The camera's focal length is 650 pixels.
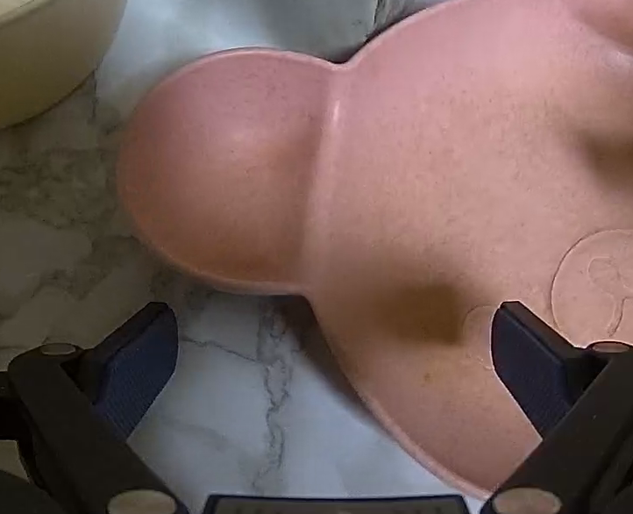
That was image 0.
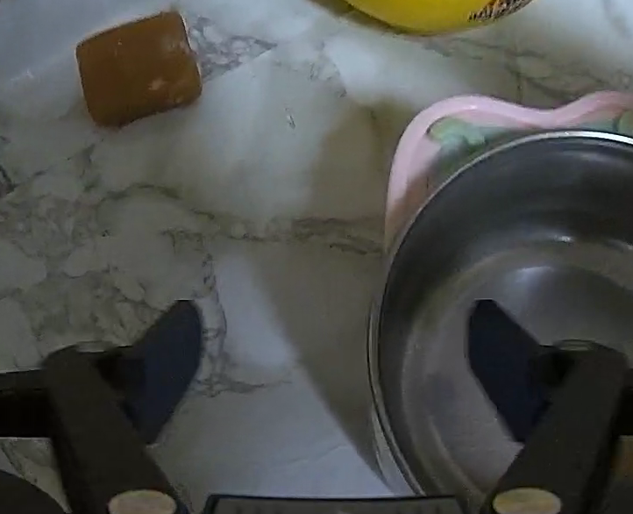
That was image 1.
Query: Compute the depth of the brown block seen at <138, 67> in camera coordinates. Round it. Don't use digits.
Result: Twenty-six centimetres.
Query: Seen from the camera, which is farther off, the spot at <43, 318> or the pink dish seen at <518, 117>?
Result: The spot at <43, 318>.
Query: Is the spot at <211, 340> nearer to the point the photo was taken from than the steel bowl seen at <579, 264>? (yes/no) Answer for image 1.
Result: No.
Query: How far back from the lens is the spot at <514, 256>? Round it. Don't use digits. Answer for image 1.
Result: Nineteen centimetres.
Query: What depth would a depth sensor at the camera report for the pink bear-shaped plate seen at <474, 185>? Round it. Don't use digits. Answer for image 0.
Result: Twenty centimetres.
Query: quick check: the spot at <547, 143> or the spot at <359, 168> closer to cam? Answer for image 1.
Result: The spot at <547, 143>.
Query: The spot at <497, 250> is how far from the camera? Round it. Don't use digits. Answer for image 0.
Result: Nineteen centimetres.
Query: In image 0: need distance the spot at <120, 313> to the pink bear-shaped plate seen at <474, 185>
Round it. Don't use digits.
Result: Eleven centimetres.
